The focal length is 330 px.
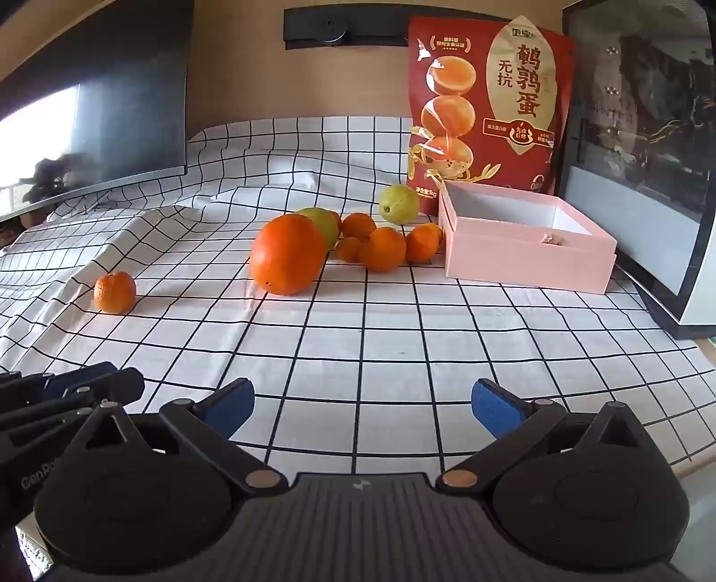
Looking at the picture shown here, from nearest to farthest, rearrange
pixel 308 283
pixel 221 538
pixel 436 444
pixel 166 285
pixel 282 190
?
pixel 221 538 → pixel 436 444 → pixel 308 283 → pixel 166 285 → pixel 282 190

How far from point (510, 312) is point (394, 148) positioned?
406 mm

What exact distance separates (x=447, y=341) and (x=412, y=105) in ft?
1.36

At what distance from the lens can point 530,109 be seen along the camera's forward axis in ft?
1.32

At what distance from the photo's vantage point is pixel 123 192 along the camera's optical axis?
0.54 metres

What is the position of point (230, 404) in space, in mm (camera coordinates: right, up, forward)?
(-44, -34, 103)

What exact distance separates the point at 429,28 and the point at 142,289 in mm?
565

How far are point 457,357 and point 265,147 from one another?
1.782ft

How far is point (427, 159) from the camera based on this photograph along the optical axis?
0.50 metres

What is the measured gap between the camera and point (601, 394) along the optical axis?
0.20m

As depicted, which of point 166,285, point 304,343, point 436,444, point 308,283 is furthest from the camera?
point 166,285

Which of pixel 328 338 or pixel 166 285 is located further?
pixel 166 285

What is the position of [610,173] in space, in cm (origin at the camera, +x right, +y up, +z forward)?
(41.8, 21.7, 41.6)

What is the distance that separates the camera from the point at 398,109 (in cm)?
53.1

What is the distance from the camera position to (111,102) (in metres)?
0.40

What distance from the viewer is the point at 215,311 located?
290 millimetres

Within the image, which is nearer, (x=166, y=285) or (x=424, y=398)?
(x=424, y=398)

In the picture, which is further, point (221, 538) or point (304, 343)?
point (304, 343)

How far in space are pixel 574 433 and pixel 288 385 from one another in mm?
180

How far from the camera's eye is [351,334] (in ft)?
0.87

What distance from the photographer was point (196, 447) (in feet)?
0.20

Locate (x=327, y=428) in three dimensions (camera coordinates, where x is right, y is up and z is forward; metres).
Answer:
(-0.020, -0.074, 0.186)

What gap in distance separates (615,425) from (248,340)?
246mm
